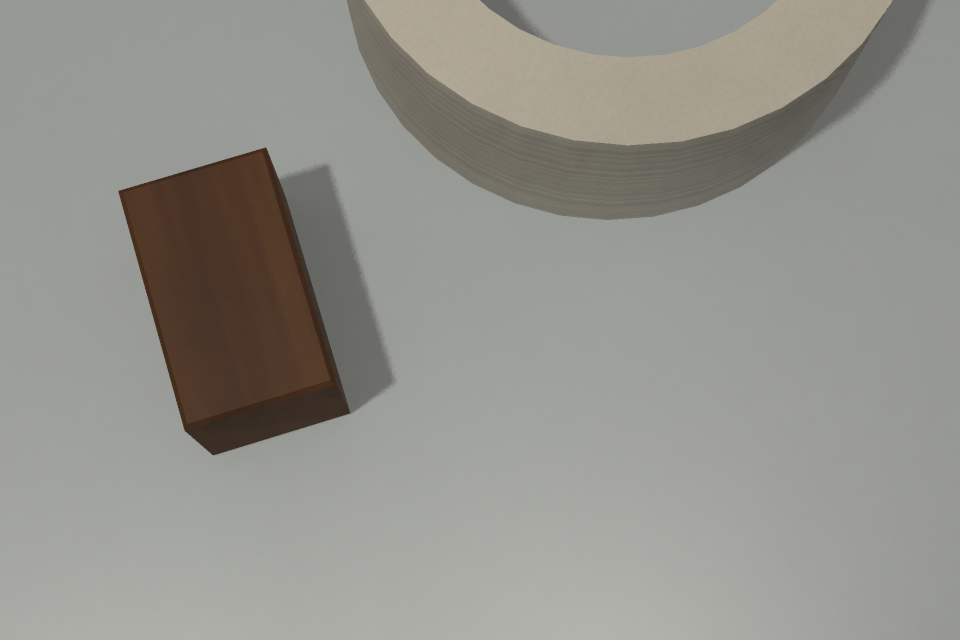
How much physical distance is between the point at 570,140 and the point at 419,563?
0.089m

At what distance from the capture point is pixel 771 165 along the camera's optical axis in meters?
0.340

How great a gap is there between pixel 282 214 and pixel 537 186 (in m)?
0.052

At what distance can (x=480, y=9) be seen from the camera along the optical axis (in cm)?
29.7

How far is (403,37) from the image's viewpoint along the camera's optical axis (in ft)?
0.970

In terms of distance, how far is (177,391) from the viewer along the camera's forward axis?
0.972 ft

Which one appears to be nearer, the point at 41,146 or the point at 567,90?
the point at 567,90

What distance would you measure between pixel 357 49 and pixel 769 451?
0.117 m

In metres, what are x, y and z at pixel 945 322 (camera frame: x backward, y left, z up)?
(-0.334, -0.093, -0.001)

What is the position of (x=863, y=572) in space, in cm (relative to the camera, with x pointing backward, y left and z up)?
(-32.4, -7.4, -4.9)

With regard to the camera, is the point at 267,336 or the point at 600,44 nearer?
the point at 267,336

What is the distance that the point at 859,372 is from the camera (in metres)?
0.332

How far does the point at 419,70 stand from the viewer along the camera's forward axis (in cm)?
29.8

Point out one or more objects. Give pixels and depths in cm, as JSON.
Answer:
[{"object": "block", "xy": [233, 303], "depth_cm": 29.9}]

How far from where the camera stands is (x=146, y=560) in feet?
1.063

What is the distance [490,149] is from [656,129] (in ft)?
0.117

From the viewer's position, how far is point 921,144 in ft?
1.122
